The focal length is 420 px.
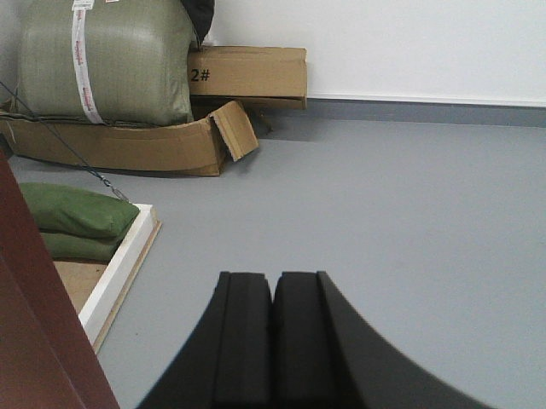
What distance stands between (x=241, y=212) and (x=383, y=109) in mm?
972

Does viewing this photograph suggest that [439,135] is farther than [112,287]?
Yes

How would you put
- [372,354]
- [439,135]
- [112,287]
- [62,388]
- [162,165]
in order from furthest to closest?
[439,135] > [162,165] > [112,287] > [62,388] > [372,354]

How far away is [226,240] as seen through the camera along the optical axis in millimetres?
1446

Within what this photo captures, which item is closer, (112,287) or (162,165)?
(112,287)

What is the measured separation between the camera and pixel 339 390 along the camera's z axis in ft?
0.28

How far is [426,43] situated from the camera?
1.88m

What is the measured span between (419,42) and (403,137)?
424 mm

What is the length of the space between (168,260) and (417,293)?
78.0 cm

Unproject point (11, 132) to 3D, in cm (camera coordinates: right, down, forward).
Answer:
(-104.4, -23.2, 170.0)

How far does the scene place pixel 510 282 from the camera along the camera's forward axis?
1.28 meters

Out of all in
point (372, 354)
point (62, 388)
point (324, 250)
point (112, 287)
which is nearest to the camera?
point (372, 354)

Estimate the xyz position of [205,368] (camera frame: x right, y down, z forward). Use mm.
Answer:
(-15, 39, 93)

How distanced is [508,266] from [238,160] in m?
1.09

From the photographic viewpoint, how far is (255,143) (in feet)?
6.11

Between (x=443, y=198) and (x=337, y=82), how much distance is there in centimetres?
78.1

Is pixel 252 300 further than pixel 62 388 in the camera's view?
No

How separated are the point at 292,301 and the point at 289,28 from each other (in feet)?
6.44

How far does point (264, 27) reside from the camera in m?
1.94

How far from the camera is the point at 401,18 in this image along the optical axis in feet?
6.00

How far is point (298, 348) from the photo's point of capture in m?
0.10

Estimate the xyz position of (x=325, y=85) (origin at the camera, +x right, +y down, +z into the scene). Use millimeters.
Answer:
(257, -513, 2067)

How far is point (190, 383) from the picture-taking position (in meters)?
0.09
